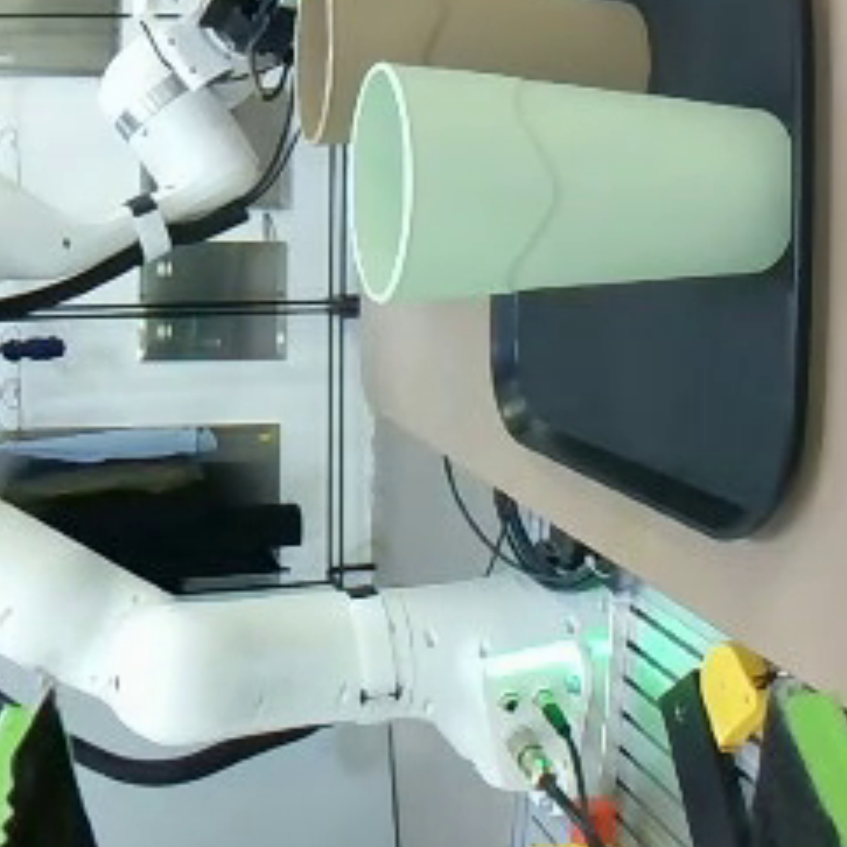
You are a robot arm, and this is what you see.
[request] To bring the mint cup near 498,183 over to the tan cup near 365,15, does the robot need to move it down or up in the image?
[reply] Up.
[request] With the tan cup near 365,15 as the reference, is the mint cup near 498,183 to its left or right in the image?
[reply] Right.
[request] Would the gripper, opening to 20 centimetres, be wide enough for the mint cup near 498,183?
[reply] Yes.
